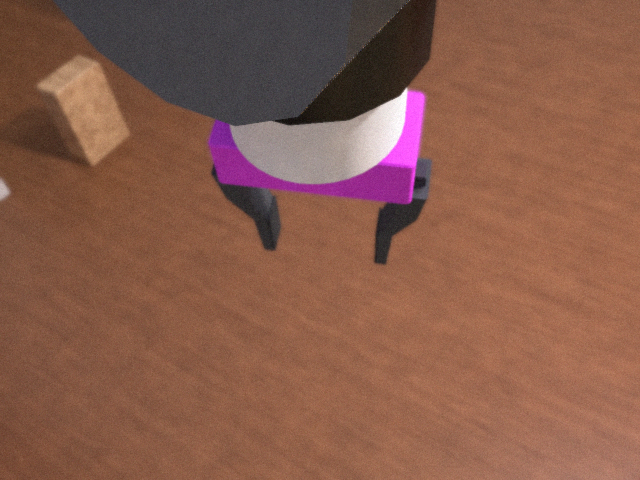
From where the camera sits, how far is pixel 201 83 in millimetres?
170

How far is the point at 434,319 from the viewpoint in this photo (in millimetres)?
1671

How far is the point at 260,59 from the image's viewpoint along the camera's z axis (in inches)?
5.97

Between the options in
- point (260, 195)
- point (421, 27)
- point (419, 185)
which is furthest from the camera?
point (260, 195)

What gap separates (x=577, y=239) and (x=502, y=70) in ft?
2.467

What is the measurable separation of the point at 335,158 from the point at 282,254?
1.643 m

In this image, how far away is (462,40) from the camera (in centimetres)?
241.9

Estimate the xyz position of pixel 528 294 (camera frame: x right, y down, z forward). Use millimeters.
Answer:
(505, 132, 1682)

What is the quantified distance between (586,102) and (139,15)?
7.092 feet

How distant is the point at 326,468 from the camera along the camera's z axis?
1461mm

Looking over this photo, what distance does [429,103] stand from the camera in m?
2.215

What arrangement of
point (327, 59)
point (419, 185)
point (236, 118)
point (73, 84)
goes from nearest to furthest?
point (327, 59)
point (236, 118)
point (419, 185)
point (73, 84)

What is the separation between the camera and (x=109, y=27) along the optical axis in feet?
0.578

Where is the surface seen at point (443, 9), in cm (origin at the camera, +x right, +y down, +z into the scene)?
(45.7, -85.2, 256.6)

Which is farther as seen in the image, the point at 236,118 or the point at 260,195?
the point at 260,195

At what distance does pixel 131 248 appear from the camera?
1967 mm

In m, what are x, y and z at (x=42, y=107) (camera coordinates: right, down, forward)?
(-0.998, -0.477, 2.496)

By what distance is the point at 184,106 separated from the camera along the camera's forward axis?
182mm

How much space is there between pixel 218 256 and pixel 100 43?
5.690 ft

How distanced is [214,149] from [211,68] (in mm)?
102

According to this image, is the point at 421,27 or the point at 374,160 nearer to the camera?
the point at 421,27

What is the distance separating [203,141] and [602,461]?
1.481 m
